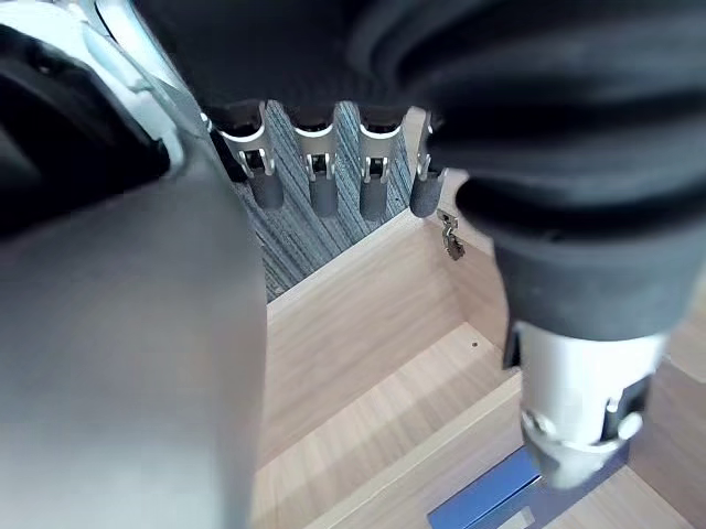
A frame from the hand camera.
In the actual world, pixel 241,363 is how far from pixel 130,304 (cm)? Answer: 4.0
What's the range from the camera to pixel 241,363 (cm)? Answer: 11.5
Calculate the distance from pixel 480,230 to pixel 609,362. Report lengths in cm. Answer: 2.7
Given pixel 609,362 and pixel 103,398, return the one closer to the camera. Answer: pixel 609,362
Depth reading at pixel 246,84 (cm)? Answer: 6.9
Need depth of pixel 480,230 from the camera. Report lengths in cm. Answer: 5.4
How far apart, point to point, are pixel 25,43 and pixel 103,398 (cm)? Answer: 16.4
